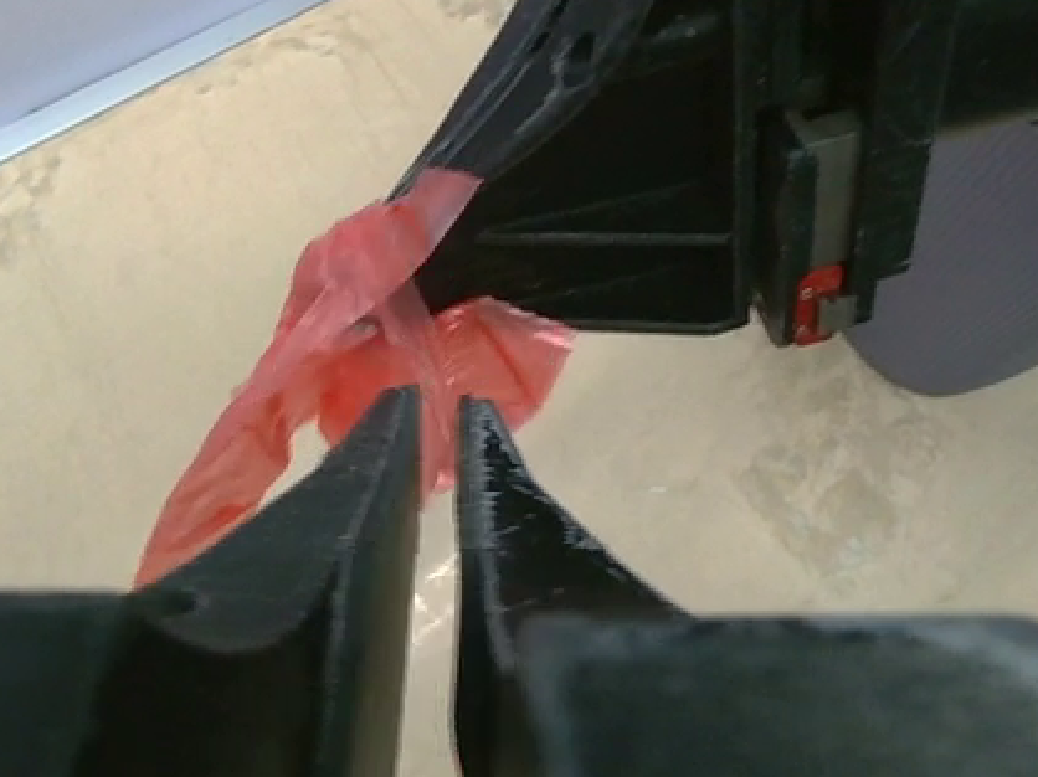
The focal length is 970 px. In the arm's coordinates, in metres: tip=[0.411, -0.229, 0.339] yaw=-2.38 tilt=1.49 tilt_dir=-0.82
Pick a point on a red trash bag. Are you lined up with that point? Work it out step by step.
Red trash bag: at (356, 338)
Where the gripper would land if lowered straight down: (310, 772)
Error right in the image ≈ -0.012 m (as if seen from straight overhead; perspective puts the point's pixel right of the landing spot)
Error up in the image ≈ 0.031 m
Image right, in the arm's axes = (cos(yaw), sin(yaw)) = (cos(-2.38), sin(-2.38)) = (-0.724, -0.690)
Image up, in the arm's axes = (-sin(yaw), cos(yaw)) = (0.690, -0.724)
Move = error right × image right + error up × image up = -0.012 × (-0.724, -0.690) + 0.031 × (0.690, -0.724) = (0.030, -0.014) m
New position = tip + move = (0.411, -0.229) + (0.030, -0.014) = (0.441, -0.243) m
Length of the move = √(0.030² + (-0.014)²) = 0.033 m
Lined up (within 0.02 m)? 0.033 ≥ 0.02, so no
